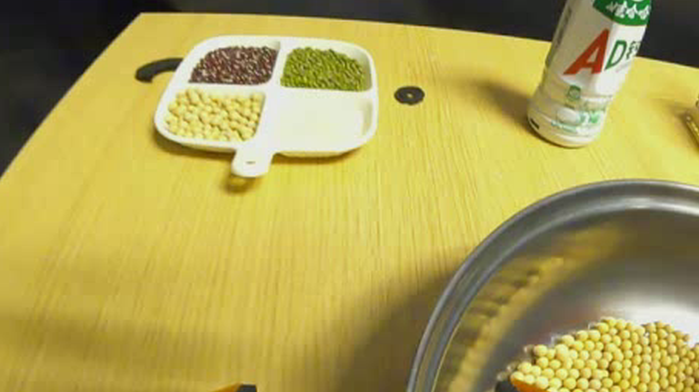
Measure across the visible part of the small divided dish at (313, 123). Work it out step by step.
Actual span ≈ 16.0 cm
Edges: (157, 106), (377, 106)
Span in the image = 377 - 157 = 220 px
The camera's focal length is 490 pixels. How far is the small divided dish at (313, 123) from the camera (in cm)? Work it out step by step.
Distance = focal length · actual span / span in the image = 490 · 16.0 / 220 = 35.6 cm
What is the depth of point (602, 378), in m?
0.203
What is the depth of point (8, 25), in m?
0.459
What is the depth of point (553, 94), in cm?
35.6
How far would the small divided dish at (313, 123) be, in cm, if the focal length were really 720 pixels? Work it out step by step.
Distance = focal length · actual span / span in the image = 720 · 16.0 / 220 = 52.4 cm
